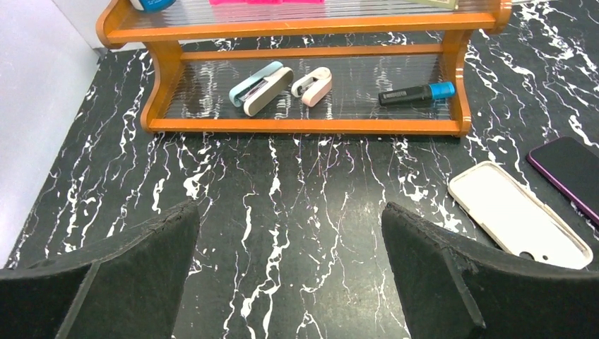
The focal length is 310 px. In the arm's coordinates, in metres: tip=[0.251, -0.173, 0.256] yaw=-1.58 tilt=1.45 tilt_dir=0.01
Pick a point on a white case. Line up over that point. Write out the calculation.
White case: at (519, 215)
Spot straight below the gripper: (312, 300)
Error right in the image ≈ 0.253 m
Error up in the image ≈ 0.089 m
Image right, in the arm's axes = (cos(yaw), sin(yaw)) = (cos(-1.58), sin(-1.58)) = (-0.009, -1.000)
Image up, in the arm's axes = (-sin(yaw), cos(yaw)) = (1.000, -0.009)
Move = error right × image right + error up × image up = 0.253 × (-0.009, -1.000) + 0.089 × (1.000, -0.009) = (0.087, -0.254) m
New position = tip + move = (0.251, -0.173) + (0.087, -0.254) = (0.338, -0.427) m
Distance to move = √(0.087² + (-0.254)²) = 0.268 m
Lined up before the move (within 0.02 m)? 0.268 ≥ 0.02, so no
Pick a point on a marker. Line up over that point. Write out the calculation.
Marker: at (417, 93)
Spot straight below the gripper: (312, 300)
Error right in the image ≈ 0.162 m
Error up in the image ≈ 0.270 m
Image right, in the arm's axes = (cos(yaw), sin(yaw)) = (cos(-1.58), sin(-1.58)) = (-0.009, -1.000)
Image up, in the arm's axes = (-sin(yaw), cos(yaw)) = (1.000, -0.009)
Move = error right × image right + error up × image up = 0.162 × (-0.009, -1.000) + 0.270 × (1.000, -0.009) = (0.269, -0.164) m
New position = tip + move = (0.251, -0.173) + (0.269, -0.164) = (0.520, -0.337) m
Distance to move = √(0.269² + (-0.164)²) = 0.315 m
Lined up before the move (within 0.02 m)? 0.315 ≥ 0.02, so no
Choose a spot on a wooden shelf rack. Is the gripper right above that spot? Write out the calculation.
Wooden shelf rack: at (304, 126)
Spot straight below the gripper: (312, 300)
Error right in the image ≈ -0.004 m
Error up in the image ≈ 0.237 m
Image right, in the arm's axes = (cos(yaw), sin(yaw)) = (cos(-1.58), sin(-1.58)) = (-0.009, -1.000)
Image up, in the arm's axes = (-sin(yaw), cos(yaw)) = (1.000, -0.009)
Move = error right × image right + error up × image up = -0.004 × (-0.009, -1.000) + 0.237 × (1.000, -0.009) = (0.237, 0.002) m
New position = tip + move = (0.251, -0.173) + (0.237, 0.002) = (0.488, -0.171) m
Distance to move = √(0.237² + 0.002²) = 0.237 m
Lined up (within 0.02 m)? 0.237 ≥ 0.02, so no
